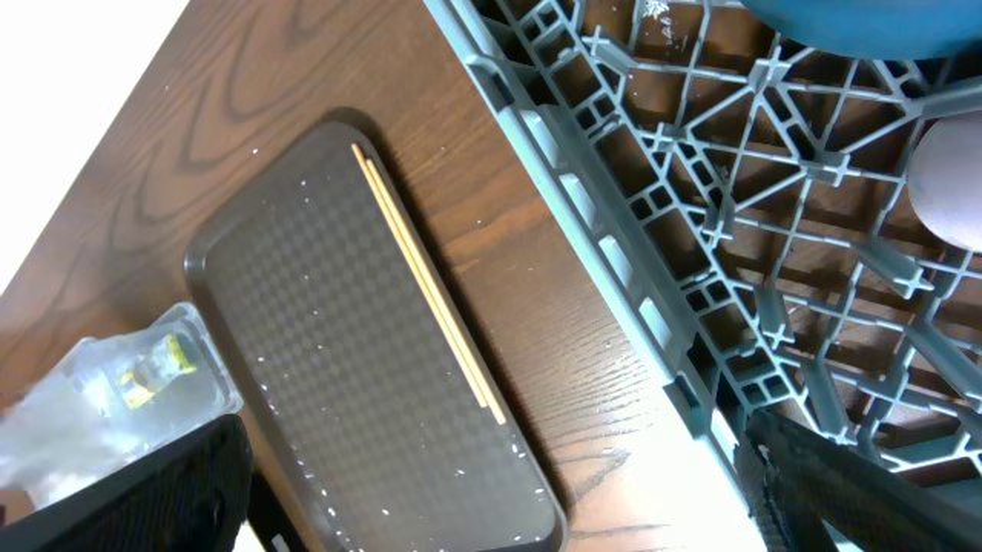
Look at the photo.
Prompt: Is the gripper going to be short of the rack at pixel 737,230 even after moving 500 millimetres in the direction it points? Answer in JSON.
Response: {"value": false}

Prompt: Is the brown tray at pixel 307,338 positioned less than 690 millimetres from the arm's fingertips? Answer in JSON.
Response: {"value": true}

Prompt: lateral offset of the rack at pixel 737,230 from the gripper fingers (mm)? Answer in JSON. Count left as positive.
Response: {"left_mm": -150}

